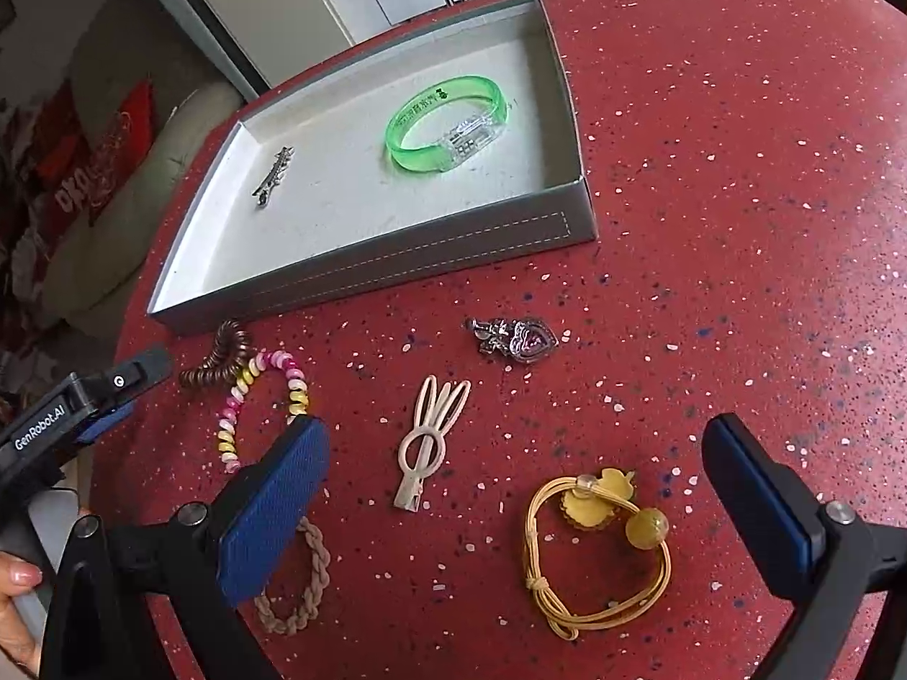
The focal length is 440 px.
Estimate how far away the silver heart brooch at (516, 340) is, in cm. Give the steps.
True size: about 3.3 cm
Edges: (477, 341), (558, 340)
Size in the image = sqrt((558 - 477)^2 + (341 - 340)^2) = 81 px
Distance from the camera = focal length * true size / size in the image = 440 * 3.3 / 81 = 17.9 cm
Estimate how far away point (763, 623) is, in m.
0.10
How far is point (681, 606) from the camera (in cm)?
10.8
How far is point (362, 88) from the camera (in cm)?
32.7
